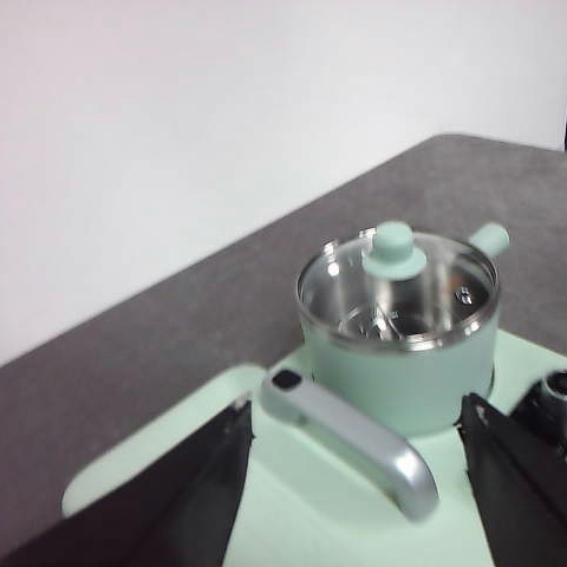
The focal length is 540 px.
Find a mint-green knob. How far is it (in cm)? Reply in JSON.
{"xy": [393, 259], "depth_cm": 39.2}
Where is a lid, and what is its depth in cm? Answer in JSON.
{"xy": [373, 304], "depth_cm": 48.2}
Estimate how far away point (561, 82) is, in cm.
145.2
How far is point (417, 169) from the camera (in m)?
0.957
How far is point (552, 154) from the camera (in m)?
0.957
